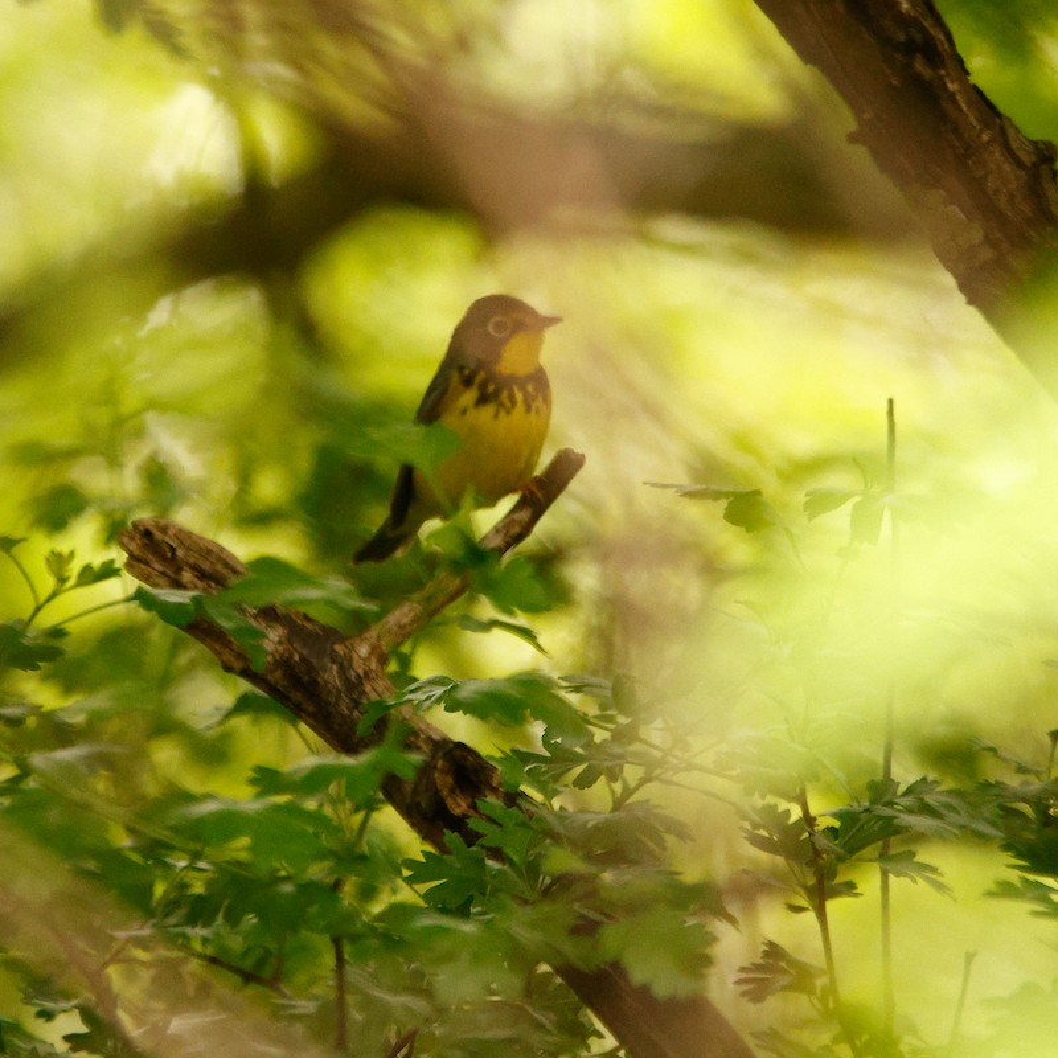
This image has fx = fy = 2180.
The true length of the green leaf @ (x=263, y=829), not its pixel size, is six centimetres.
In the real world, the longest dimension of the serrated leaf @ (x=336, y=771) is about seven centimetres.
